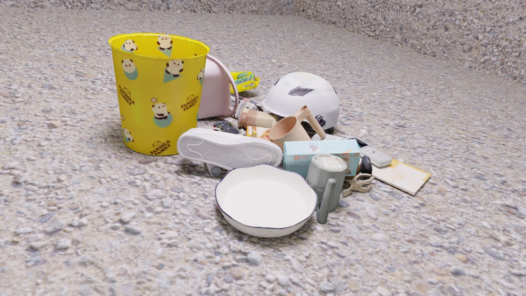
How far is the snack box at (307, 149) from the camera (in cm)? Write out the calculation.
Edge pixels: (283, 160), (359, 158)
Physical size ≈ 18.0 cm
Apparent size = √((359 - 283)² + (160 - 158)²) = 76 px
Focal length ≈ 380 px
Depth = focal length · physical size / apparent size = 380 · 18.0 / 76 = 90.0 cm
